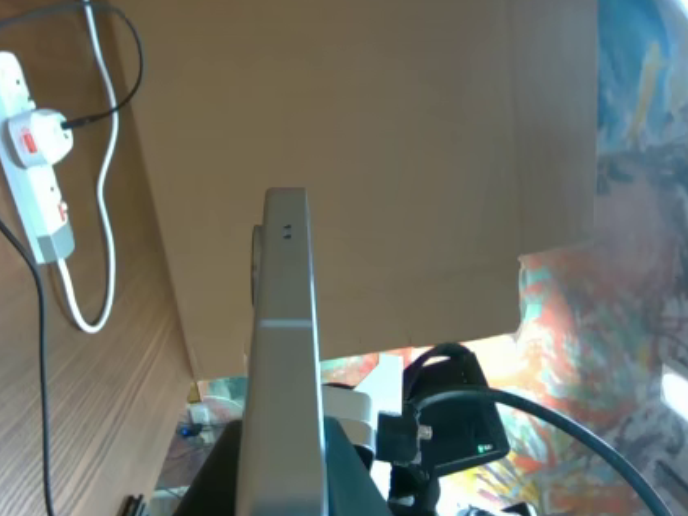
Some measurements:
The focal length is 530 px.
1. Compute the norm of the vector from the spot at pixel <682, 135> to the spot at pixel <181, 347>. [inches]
Approx. 100.5 inches
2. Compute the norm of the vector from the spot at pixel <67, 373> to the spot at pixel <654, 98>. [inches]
Approx. 107.5 inches
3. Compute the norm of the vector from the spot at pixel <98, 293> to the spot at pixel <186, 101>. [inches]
Approx. 15.1 inches
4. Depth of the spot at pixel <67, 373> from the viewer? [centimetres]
Approx. 53.5 centimetres
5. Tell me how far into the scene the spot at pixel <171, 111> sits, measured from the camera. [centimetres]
Approx. 86.6 centimetres
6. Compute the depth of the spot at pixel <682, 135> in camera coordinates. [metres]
Approx. 2.584 metres
